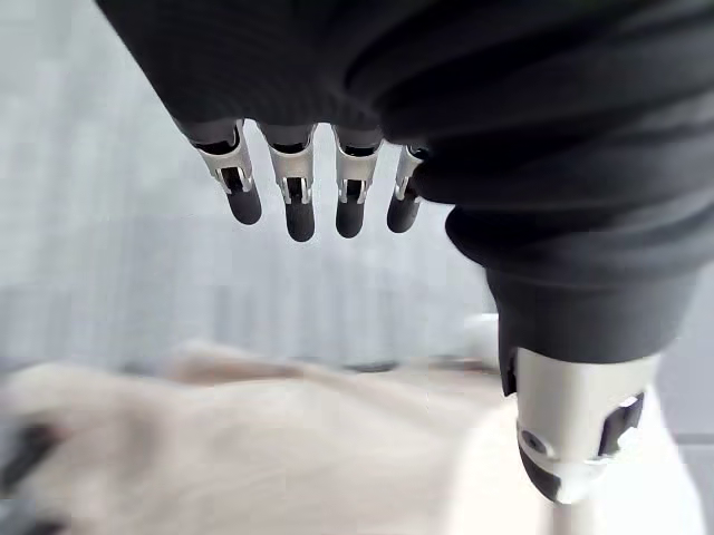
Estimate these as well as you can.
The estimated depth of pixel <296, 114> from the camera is 0.083 m.
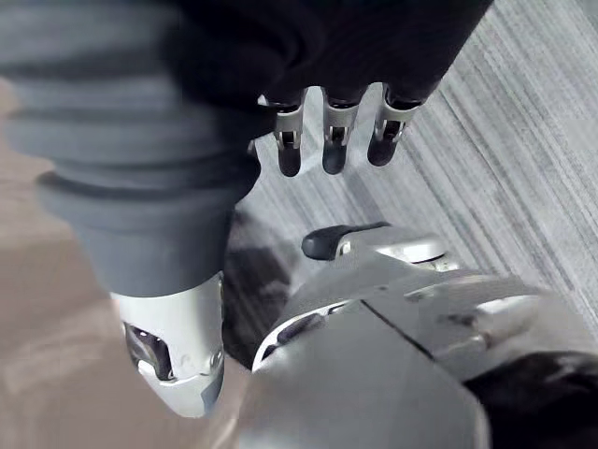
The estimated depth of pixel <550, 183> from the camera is 0.538 m.
